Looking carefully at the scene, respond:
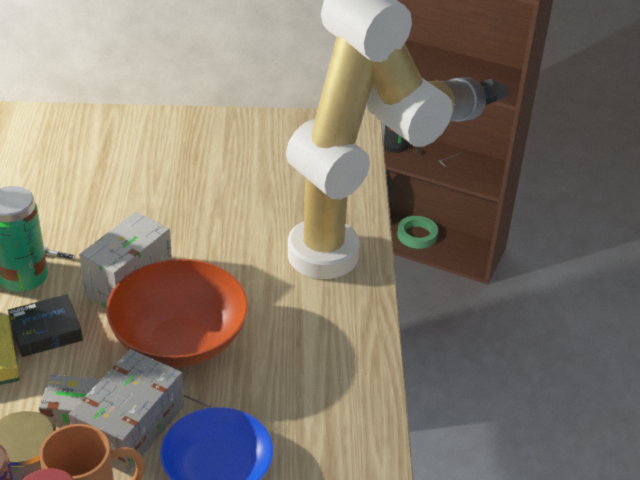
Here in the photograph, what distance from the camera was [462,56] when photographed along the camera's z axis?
274.2cm

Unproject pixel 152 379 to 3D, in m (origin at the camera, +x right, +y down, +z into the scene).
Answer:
(-0.205, 0.171, 1.395)

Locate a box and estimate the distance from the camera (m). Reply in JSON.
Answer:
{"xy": [45, 325], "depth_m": 1.514}

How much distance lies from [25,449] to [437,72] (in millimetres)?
1611

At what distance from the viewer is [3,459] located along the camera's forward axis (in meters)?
1.225

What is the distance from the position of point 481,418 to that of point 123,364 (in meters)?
1.365

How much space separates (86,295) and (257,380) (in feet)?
0.934

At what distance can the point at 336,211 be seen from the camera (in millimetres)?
1583

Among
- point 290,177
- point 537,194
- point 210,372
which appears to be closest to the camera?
point 210,372

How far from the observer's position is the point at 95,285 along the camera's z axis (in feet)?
5.116

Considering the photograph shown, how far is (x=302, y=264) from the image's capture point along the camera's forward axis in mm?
1627

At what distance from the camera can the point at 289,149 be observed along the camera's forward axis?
61.18 inches

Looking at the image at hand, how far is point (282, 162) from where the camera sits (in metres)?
1.843

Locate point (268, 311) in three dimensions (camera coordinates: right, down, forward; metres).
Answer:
(-0.072, 0.099, 1.584)

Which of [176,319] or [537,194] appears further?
[537,194]

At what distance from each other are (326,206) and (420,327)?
1297 mm

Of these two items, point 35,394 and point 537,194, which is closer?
point 35,394

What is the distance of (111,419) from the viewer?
4.415 ft
